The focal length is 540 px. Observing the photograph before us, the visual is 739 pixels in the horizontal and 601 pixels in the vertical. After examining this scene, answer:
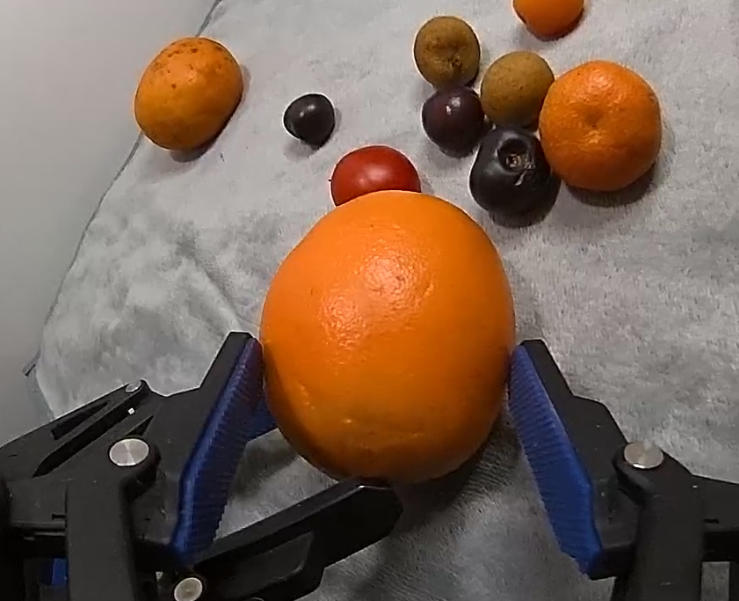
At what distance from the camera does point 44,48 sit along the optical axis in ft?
1.062

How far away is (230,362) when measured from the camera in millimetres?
109

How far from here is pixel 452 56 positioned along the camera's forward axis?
18.6cm

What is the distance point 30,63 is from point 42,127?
0.165 feet

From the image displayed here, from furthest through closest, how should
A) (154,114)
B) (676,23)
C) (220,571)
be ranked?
(154,114), (676,23), (220,571)

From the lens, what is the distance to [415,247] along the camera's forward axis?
0.116 meters

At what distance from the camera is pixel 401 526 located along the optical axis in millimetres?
147

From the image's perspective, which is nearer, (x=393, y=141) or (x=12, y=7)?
(x=393, y=141)

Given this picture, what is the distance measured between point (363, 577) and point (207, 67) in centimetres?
27.2

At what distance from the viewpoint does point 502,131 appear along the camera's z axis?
0.155m

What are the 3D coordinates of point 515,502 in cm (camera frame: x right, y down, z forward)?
(3.7, 5.3, 13.0)

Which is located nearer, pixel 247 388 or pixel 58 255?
pixel 247 388

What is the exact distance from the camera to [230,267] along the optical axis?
241 mm

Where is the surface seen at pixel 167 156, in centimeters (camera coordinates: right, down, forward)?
(-13.7, -9.3, 33.8)

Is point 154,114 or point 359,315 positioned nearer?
point 359,315

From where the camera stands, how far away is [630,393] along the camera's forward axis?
0.122 metres

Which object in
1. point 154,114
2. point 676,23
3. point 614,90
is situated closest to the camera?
point 614,90

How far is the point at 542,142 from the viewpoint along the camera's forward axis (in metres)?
0.146

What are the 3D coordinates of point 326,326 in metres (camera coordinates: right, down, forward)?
(-0.009, 0.005, 0.112)

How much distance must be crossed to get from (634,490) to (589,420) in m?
0.019

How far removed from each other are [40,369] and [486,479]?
1.145 feet

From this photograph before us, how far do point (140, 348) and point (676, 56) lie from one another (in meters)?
0.274

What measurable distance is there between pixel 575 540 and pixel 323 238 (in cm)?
8.5
